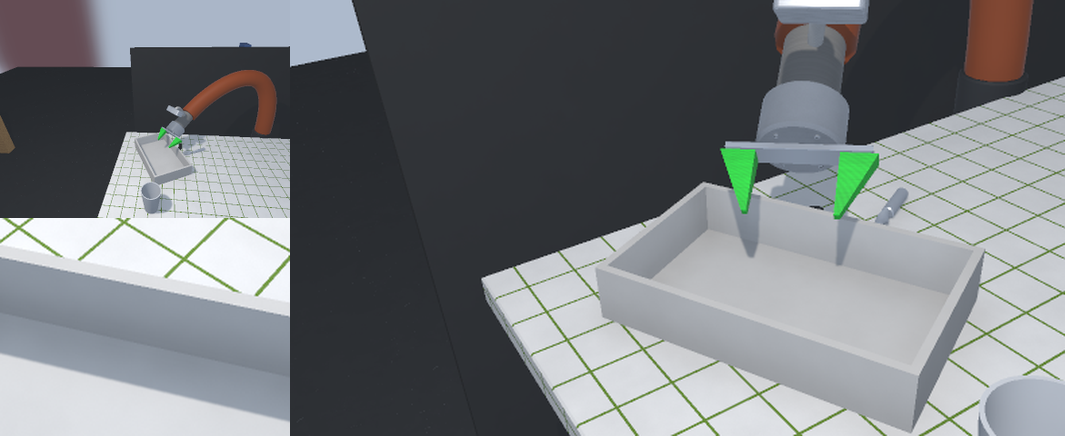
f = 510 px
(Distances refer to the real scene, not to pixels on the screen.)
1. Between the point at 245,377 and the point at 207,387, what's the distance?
2.0 cm
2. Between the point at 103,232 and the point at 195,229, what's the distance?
5.7 cm
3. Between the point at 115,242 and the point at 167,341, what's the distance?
8.2 cm
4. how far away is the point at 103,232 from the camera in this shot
Somewhere near 31.0 cm.
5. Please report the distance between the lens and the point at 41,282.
Approximately 23.8 cm.
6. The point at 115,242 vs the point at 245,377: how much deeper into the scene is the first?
About 4.9 cm.
